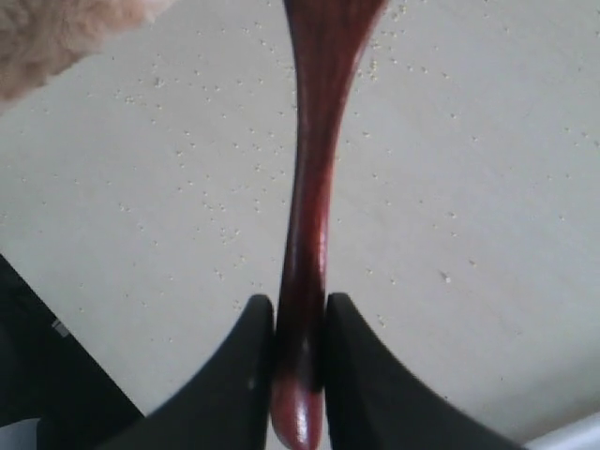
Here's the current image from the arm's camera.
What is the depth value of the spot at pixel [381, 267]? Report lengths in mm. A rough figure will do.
291 mm.

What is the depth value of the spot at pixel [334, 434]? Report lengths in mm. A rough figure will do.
93 mm.

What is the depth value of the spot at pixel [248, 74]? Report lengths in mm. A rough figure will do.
304 mm.

